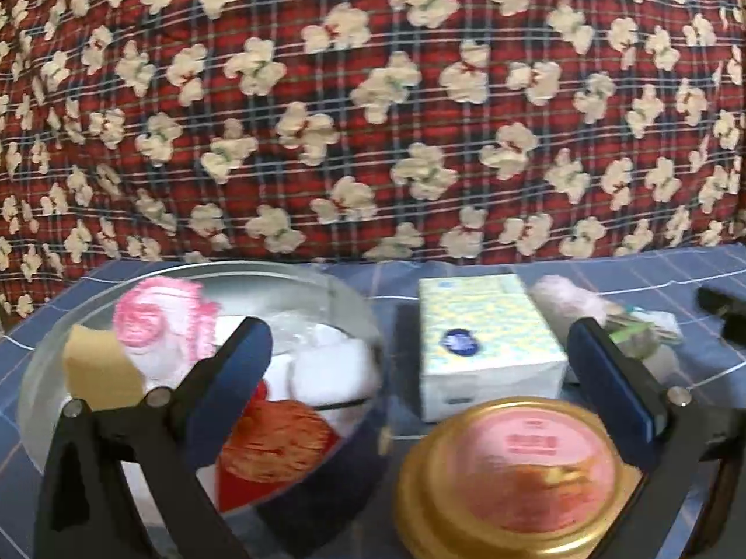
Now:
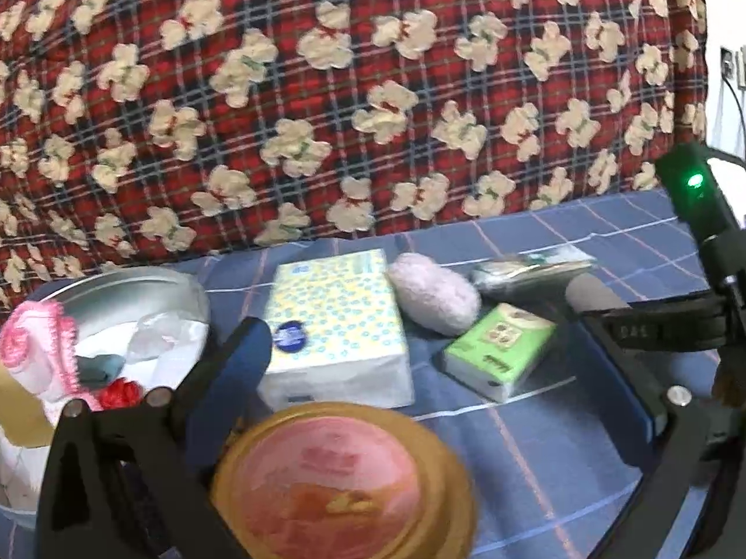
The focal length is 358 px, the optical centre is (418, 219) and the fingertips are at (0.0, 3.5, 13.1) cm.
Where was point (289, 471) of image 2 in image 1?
[499, 454]
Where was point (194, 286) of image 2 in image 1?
[334, 288]
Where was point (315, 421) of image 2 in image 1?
[511, 412]
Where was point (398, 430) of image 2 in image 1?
[582, 418]
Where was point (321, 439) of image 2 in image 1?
[521, 426]
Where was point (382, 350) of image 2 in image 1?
[549, 356]
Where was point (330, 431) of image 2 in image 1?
[527, 419]
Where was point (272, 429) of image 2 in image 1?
[473, 420]
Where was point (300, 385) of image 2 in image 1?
[465, 388]
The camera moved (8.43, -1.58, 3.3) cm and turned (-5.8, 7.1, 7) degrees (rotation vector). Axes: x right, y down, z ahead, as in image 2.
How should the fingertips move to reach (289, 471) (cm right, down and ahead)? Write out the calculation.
Same point in image 1: (499, 454)
Lens distortion: too large to triangulate
Estimated depth ≈ 11.3 cm
Right of the camera ≈ -5.3 cm
Down from the camera ≈ 10.3 cm
Offset = (right, down, depth) - fingertips = (-5.3, 10.3, 11.3) - (0.0, 3.5, 13.1) = (-5.3, 6.8, -1.8) cm
Is that point where the fingertips would close? no
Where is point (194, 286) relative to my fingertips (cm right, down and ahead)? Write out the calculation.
Same point in image 1: (334, 288)
Lens distortion: too large to triangulate
Estimated depth ≈ 24.1 cm
Right of the camera ≈ -17.9 cm
Down from the camera ≈ 5.3 cm
Offset = (right, down, depth) - fingertips = (-17.9, 5.3, 24.1) - (0.0, 3.5, 13.1) = (-17.9, 1.8, 11.0) cm
Is that point where the fingertips would close? no
